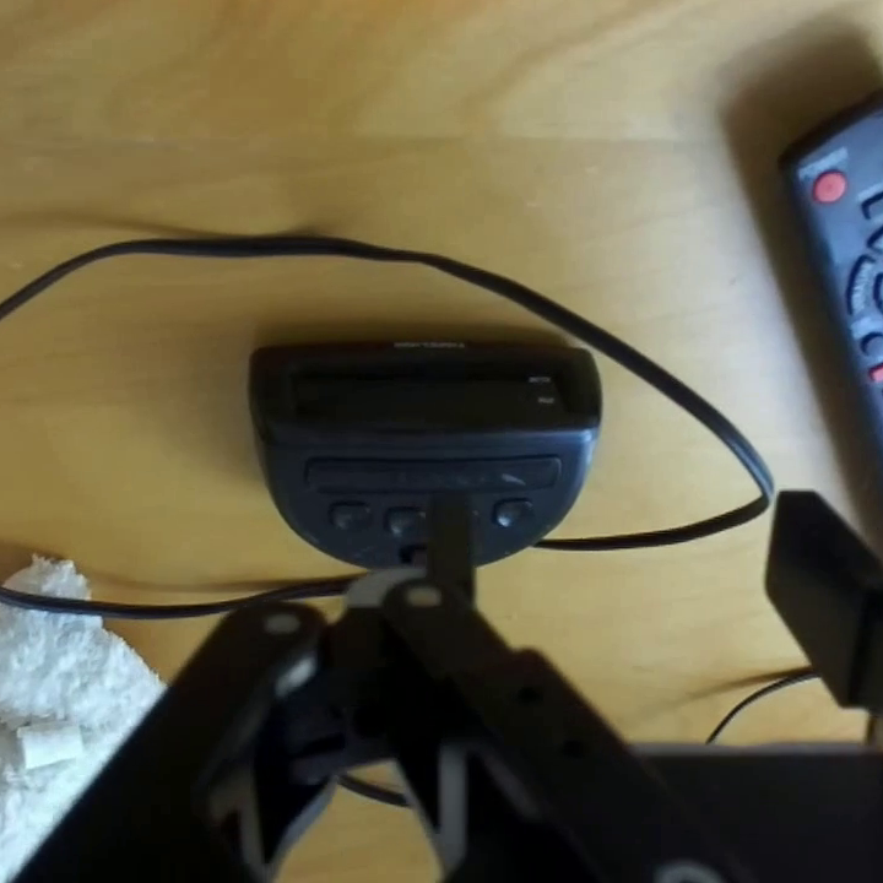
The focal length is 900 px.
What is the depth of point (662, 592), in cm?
33.3
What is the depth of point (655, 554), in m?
0.324
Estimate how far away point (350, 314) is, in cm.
26.2
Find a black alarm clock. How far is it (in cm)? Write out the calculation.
Position in the image: (399, 424)
Edges: (260, 457), (592, 450)
Size in pixels = √((592 - 260)² + (457 - 450)²) = 332 px
True size ≈ 9.1 cm
Depth = focal length · true size / size in pixels = 900 · 9.1 / 332 = 24.7 cm
